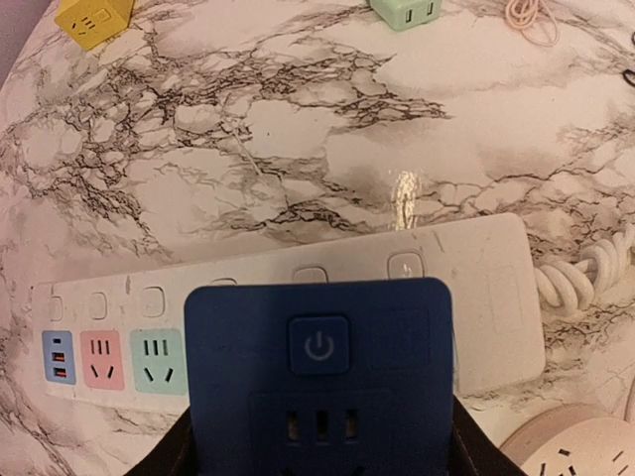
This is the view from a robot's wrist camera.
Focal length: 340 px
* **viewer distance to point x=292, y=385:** 6.6 cm
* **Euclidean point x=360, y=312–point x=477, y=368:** 9.4 cm
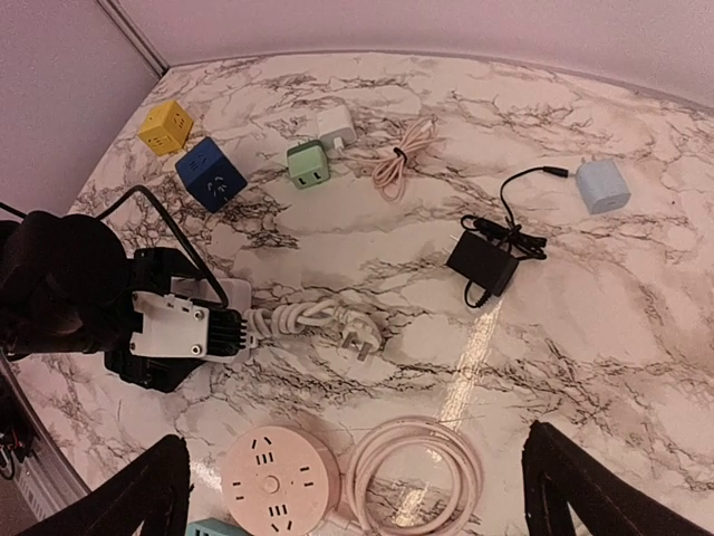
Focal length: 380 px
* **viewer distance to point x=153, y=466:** 7.3 cm
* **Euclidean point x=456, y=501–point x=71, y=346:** 30.9 cm
